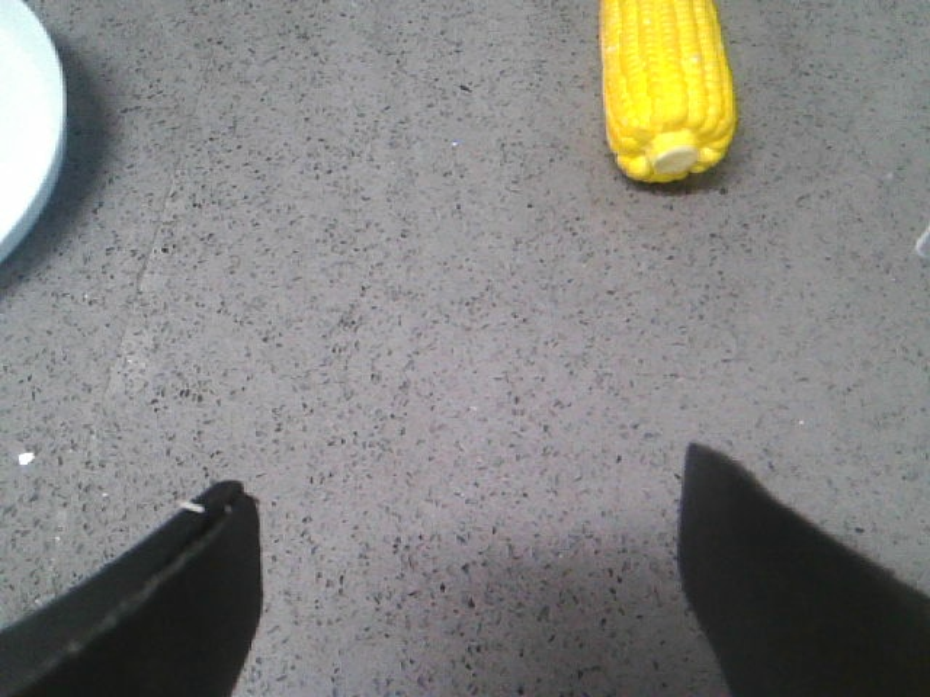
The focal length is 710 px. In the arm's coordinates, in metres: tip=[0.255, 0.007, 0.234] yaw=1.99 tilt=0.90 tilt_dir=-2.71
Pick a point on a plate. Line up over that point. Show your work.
Plate: at (31, 68)
Spot straight below the gripper: (487, 642)
Gap right in the picture: about -0.201 m
Gap up in the picture: about 0.244 m
Picture right, in the arm's axes = (cos(yaw), sin(yaw)) = (cos(1.99), sin(1.99)) = (-0.407, 0.913)
Picture up, in the arm's axes = (-sin(yaw), cos(yaw)) = (-0.913, -0.407)
Move = gap right * picture right + gap up * picture up = -0.201 * (-0.407, 0.913) + 0.244 * (-0.913, -0.407) = (-0.141, -0.283) m
Goal = tip + move = (0.255, 0.007) + (-0.141, -0.283) = (0.114, -0.276) m
Distance to move = sqrt((-0.141)^2 + (-0.283)^2) = 0.316 m
Lined up already (within 0.02 m)? 0.316 >= 0.02, so no
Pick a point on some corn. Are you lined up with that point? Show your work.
Corn: at (670, 105)
Spot straight below the gripper: (487, 642)
Gap right in the picture: about 0.077 m
Gap up in the picture: about 0.182 m
Picture right, in the arm's axes = (cos(yaw), sin(yaw)) = (cos(1.99), sin(1.99)) = (-0.407, 0.913)
Picture up, in the arm's axes = (-sin(yaw), cos(yaw)) = (-0.913, -0.407)
Move = gap right * picture right + gap up * picture up = 0.077 * (-0.407, 0.913) + 0.182 * (-0.913, -0.407) = (-0.198, -0.004) m
Goal = tip + move = (0.255, 0.007) + (-0.198, -0.004) = (0.057, 0.003) m
Distance to move = sqrt((-0.198)^2 + (-0.004)^2) = 0.198 m
Lined up (within 0.02 m)? 0.198 >= 0.02, so no
